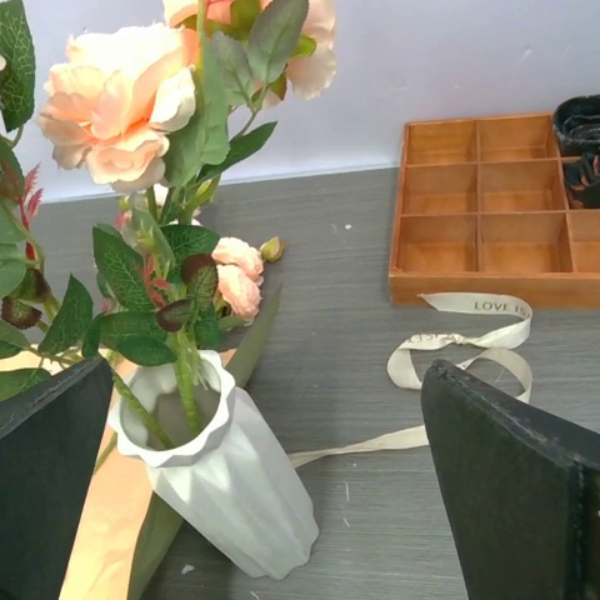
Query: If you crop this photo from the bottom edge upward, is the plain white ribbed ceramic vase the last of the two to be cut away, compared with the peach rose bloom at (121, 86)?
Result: no
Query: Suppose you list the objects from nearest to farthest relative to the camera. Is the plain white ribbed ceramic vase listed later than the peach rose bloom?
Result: yes
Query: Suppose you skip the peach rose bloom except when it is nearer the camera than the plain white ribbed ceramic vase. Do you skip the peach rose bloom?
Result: no
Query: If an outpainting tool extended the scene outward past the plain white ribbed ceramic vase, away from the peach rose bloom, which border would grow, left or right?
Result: right
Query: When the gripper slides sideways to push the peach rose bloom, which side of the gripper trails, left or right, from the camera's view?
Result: right
